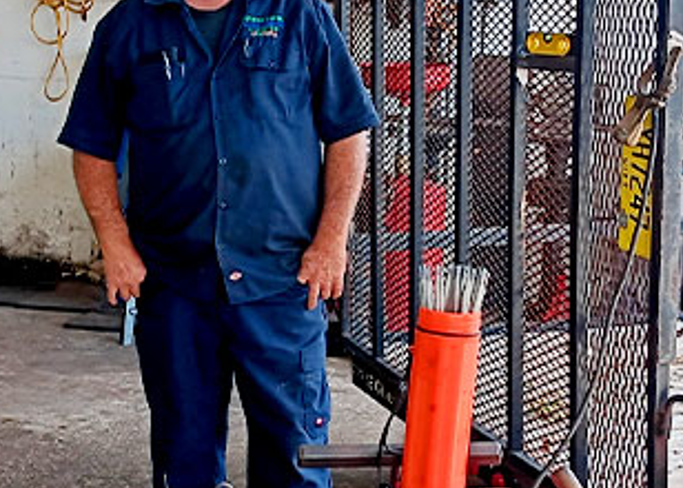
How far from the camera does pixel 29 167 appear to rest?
20.0ft

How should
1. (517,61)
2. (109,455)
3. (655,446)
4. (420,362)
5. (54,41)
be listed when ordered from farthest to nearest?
(54,41), (109,455), (517,61), (655,446), (420,362)

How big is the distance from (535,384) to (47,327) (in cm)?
312

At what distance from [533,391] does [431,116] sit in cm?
79

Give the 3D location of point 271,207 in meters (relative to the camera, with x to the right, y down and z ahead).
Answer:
(-0.14, -0.07, 2.45)

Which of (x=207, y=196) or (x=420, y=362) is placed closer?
(x=420, y=362)

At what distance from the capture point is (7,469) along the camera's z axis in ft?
12.1

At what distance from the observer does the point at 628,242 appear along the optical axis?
2.18m

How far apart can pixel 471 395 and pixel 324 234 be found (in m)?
0.97

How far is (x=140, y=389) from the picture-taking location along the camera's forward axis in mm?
4447

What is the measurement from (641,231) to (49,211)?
4459 mm

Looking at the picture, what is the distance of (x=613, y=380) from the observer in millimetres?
2299

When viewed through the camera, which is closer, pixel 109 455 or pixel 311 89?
pixel 311 89

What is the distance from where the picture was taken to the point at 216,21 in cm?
245

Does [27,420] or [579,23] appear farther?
[27,420]

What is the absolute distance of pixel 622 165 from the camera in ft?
7.17

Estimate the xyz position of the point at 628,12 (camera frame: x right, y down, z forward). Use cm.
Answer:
(51, -41, 216)

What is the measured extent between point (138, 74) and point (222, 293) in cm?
47

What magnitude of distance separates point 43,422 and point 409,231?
5.28ft

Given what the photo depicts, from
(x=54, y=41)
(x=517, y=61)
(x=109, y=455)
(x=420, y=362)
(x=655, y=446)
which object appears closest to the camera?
(x=420, y=362)

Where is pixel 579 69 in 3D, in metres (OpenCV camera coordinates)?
(0.45, -0.33, 2.31)

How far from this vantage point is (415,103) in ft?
10.1

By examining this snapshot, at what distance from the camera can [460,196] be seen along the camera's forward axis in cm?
290
